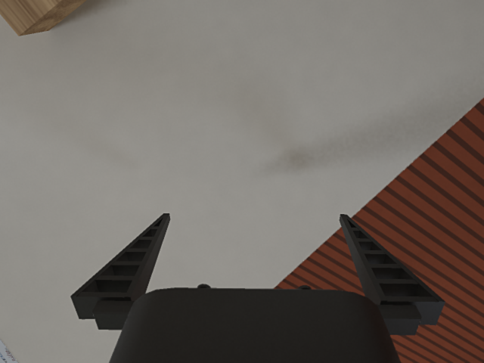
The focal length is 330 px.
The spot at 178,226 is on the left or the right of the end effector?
left
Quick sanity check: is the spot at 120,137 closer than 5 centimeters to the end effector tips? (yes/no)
no
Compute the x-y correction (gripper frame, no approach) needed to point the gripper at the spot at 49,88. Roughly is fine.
11 centimeters to the left, then 6 centimeters up
